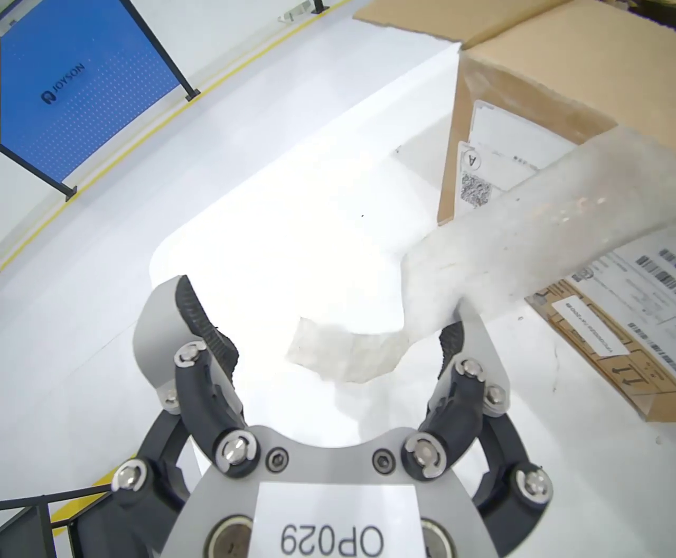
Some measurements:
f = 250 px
How far back from the lens is the point at (72, 127)? Give it in cm. Just the number. -> 185
How far back from the lens is the point at (182, 91)? Give it in cm. Just the number. -> 214
How far back from the lens is the point at (180, 74)? Give it in cm. Just the number. -> 203
How far back from the lens is the point at (117, 238)? Give it in cm. Just the number. -> 165
How far back from the lens is the point at (462, 184)? Give it in cm. Just the number. -> 20
